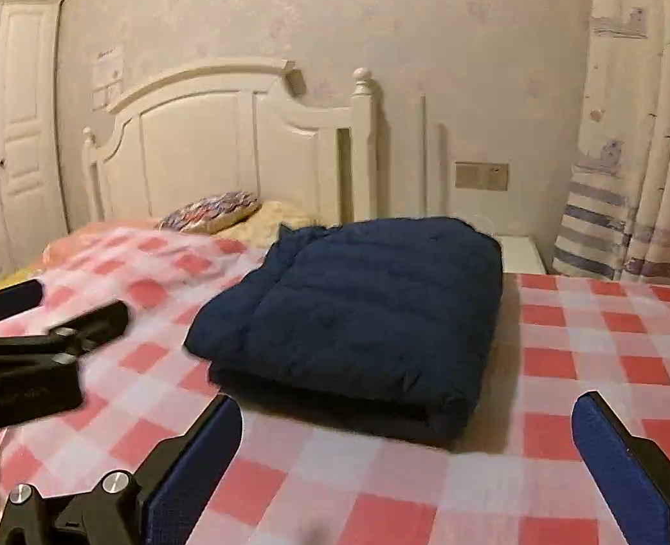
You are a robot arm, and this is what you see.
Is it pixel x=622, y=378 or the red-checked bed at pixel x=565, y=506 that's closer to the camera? The red-checked bed at pixel x=565, y=506 is closer to the camera.
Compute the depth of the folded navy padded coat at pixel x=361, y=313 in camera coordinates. Looks like 11.2 inches.
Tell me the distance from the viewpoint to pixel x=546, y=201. Somewhere near 45.3 inches.
